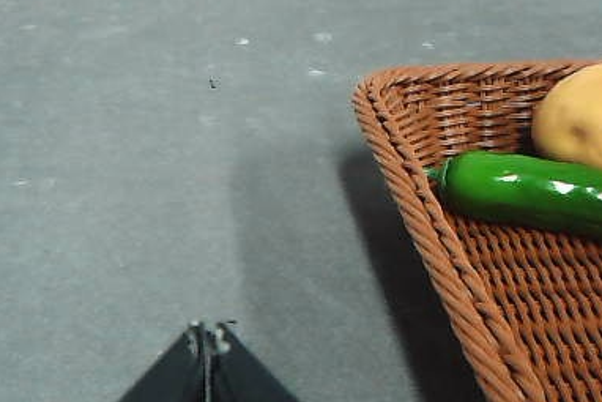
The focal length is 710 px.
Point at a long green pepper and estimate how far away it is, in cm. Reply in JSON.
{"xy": [516, 189], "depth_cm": 32.4}
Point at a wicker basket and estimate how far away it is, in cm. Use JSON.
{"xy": [579, 328], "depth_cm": 28.2}
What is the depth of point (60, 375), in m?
0.285
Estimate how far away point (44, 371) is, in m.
0.288
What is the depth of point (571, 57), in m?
0.524
